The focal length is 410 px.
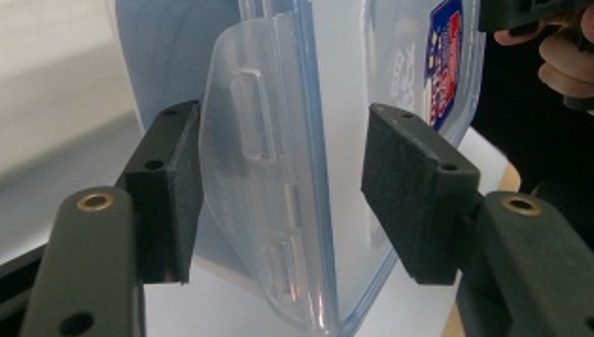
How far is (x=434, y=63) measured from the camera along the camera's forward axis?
0.215m

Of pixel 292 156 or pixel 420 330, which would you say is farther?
pixel 420 330

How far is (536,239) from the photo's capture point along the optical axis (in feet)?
0.225

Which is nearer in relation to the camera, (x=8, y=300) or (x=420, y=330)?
(x=8, y=300)

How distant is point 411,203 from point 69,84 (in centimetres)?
26.5

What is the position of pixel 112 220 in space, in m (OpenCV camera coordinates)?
(-0.032, 0.009, 0.069)

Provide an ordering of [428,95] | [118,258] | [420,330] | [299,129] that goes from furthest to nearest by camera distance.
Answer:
[420,330], [428,95], [299,129], [118,258]

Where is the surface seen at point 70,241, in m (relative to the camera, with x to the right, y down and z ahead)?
(-0.036, 0.012, 0.063)

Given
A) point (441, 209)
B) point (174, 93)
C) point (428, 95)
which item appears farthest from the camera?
point (428, 95)

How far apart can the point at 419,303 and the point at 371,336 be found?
0.058 meters

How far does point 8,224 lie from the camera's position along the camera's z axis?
216mm

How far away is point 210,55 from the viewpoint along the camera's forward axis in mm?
119

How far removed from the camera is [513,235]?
6.9cm

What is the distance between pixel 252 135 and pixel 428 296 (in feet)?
0.906

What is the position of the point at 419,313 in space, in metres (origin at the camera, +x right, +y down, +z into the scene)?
(0.091, 0.109, 0.325)

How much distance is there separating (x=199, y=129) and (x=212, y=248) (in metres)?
0.064

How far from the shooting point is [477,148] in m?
0.520

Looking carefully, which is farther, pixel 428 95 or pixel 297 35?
pixel 428 95

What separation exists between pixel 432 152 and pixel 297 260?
6.4cm

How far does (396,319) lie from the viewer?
12.25 inches

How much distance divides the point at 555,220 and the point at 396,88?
11.8 centimetres

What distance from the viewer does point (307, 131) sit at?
0.347 ft

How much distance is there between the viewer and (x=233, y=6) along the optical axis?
102 millimetres
